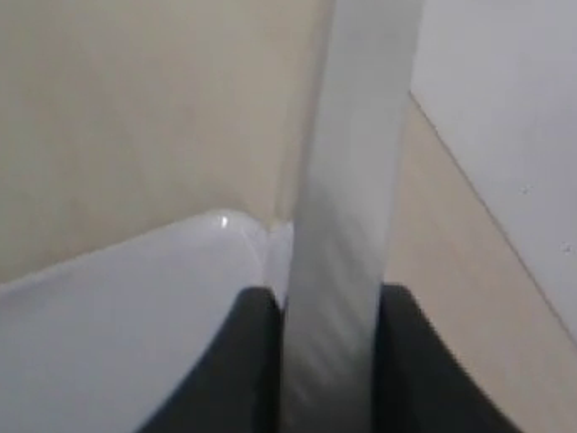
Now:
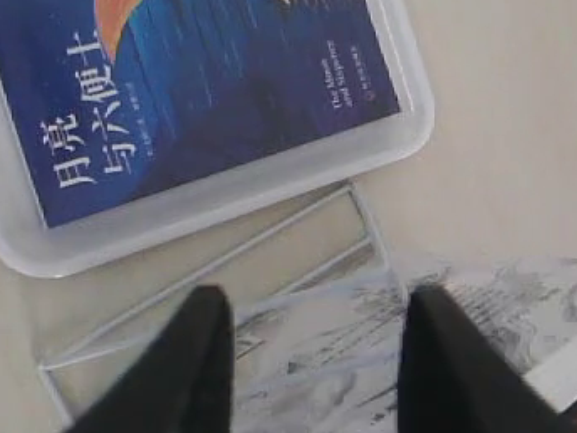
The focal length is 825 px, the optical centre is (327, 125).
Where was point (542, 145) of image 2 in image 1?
out of view
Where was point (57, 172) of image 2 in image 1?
out of view
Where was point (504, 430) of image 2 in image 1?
on the gripper
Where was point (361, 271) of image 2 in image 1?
out of view
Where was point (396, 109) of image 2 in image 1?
out of view
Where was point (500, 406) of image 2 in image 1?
on the gripper
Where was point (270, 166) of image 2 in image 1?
out of view
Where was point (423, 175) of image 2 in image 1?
out of view
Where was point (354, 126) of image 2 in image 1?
out of view
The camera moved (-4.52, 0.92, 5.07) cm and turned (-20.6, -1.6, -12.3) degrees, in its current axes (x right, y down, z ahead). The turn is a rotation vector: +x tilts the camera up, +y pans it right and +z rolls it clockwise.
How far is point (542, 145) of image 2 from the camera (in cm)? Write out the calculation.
In image 1: out of view, so can't triangulate
Depth ≈ 54.9 cm
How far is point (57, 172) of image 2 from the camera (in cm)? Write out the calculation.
In image 1: out of view, so can't triangulate
Depth ≈ 40.5 cm
